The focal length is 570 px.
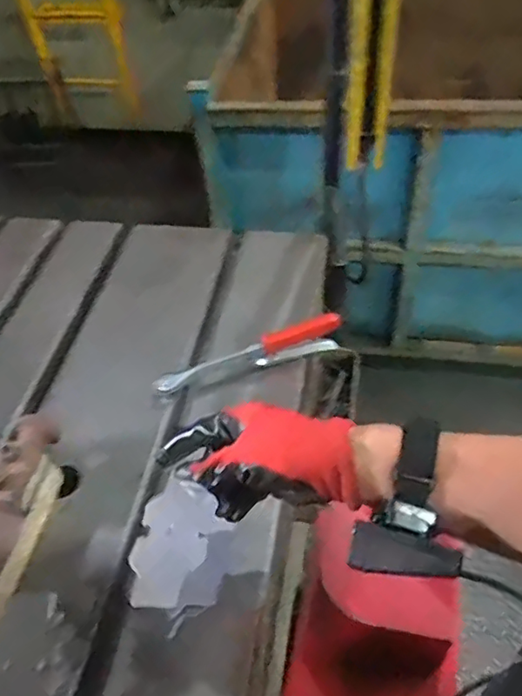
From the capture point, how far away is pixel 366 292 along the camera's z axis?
2.007 meters

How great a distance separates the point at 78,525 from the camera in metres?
0.559

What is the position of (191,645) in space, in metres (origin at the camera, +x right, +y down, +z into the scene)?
(-0.059, 0.252, 0.482)

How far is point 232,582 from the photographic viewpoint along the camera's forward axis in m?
0.506

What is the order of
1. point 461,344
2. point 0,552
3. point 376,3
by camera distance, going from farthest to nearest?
1. point 461,344
2. point 376,3
3. point 0,552

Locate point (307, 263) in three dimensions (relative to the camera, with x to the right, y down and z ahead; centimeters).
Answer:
(6.6, -12.0, 81.5)

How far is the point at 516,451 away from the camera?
1.271 ft

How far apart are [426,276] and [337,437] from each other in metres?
1.645

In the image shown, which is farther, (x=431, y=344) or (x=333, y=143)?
(x=431, y=344)

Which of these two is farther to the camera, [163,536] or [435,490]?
[163,536]

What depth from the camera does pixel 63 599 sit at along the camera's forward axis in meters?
0.497

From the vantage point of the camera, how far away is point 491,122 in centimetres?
156.7

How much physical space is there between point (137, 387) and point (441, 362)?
1.724 meters

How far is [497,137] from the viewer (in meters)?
1.553

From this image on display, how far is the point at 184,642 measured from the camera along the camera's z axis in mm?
483

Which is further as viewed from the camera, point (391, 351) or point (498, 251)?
point (391, 351)

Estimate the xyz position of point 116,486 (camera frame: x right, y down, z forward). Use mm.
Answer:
(-153, 147, 602)

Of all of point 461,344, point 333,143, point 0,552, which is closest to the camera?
point 0,552

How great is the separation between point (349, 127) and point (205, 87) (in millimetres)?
1143

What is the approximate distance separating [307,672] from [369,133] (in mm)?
739

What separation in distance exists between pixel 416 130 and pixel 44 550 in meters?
1.492

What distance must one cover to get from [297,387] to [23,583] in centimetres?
34.1

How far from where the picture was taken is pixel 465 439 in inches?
15.52
